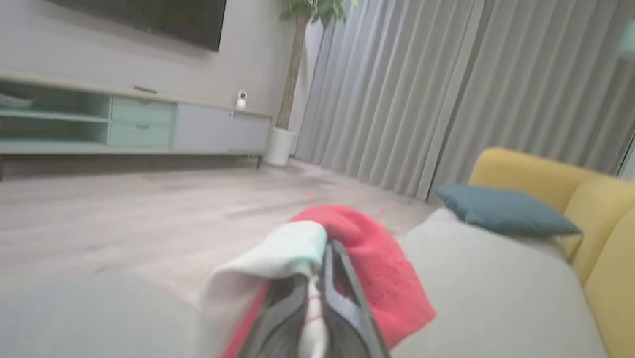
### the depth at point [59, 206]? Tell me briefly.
Maybe 1.57 m.

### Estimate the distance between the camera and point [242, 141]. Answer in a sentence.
The depth is 3.05 m.

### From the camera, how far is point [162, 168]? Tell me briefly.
2.61 m from the camera.

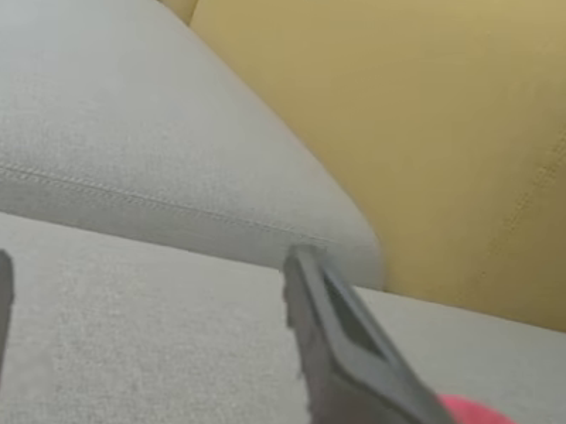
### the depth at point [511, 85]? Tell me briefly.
Maybe 0.76 m.

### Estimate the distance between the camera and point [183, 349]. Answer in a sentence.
The depth is 0.35 m.

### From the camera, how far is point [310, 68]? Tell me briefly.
1.10 m from the camera.

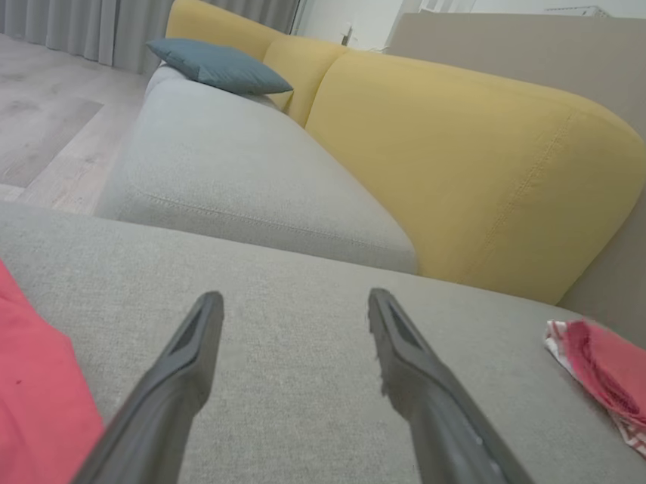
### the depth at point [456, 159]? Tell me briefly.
Maybe 0.76 m.

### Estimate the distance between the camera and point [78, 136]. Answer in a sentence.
The depth is 1.44 m.

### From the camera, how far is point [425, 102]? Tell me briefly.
0.89 m from the camera.

